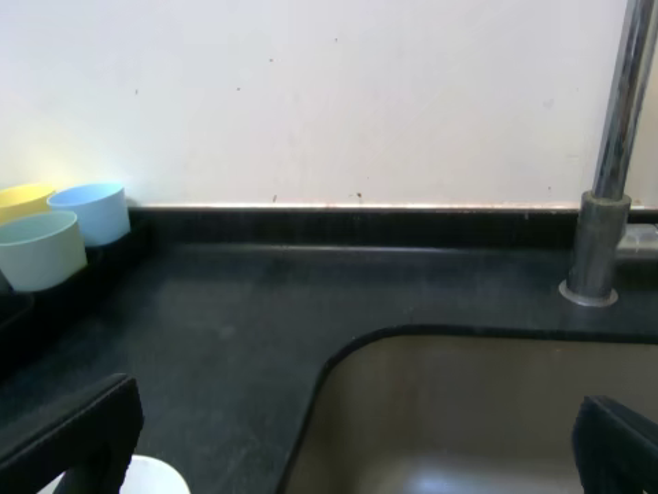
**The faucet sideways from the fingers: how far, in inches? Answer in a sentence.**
It comes to 7.9 inches to the right.

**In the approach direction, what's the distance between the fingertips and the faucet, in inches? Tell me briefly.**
About 10.2 inches along the axis.

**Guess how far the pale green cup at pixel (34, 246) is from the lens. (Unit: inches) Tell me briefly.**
15.1 inches or so.

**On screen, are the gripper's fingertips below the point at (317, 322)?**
Yes.

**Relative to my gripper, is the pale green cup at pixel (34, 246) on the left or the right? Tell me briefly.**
Left.

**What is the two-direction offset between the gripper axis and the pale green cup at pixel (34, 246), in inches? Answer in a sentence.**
It's 11.1 inches to the left and 4.0 inches down.

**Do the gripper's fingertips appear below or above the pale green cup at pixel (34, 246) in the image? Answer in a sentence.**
In the image, the gripper's fingertips are below the pale green cup at pixel (34, 246).

